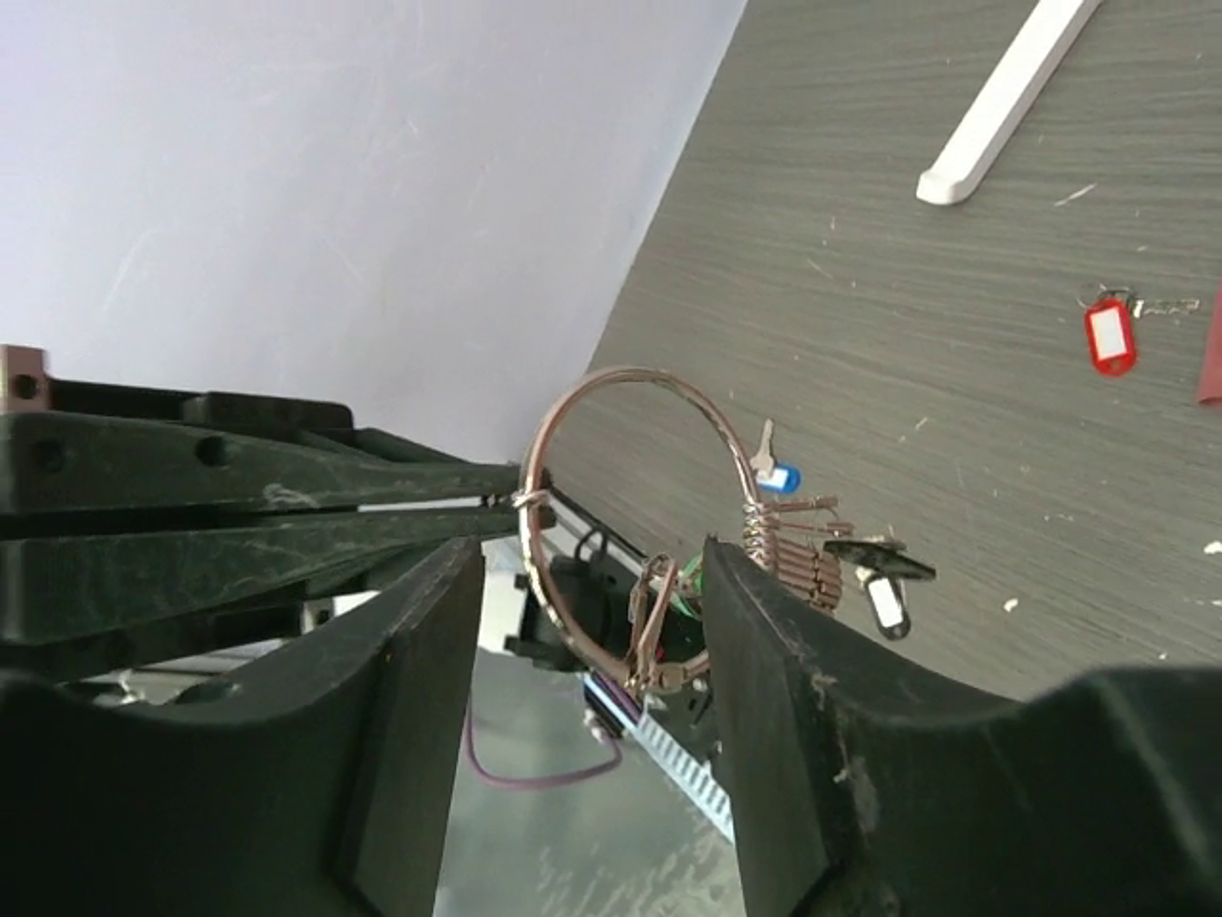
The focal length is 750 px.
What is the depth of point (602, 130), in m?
0.81
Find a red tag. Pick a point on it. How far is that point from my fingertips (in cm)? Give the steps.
Where the fingertips would meet: at (589, 557), depth ≈ 14.9 cm
Red tag: at (1110, 319), depth ≈ 44.6 cm
Forward = object depth - fingertip depth = 44.6 - 14.9 = 29.7 cm
Right of the fingertips ≈ 30.8 cm
Down from the fingertips ≈ -10.6 cm
Total distance = √(forward² + right² + down²) = √(29.7² + 30.8² + (-10.6)²) = 44.1 cm
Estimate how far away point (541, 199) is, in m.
0.80
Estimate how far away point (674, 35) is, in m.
0.82
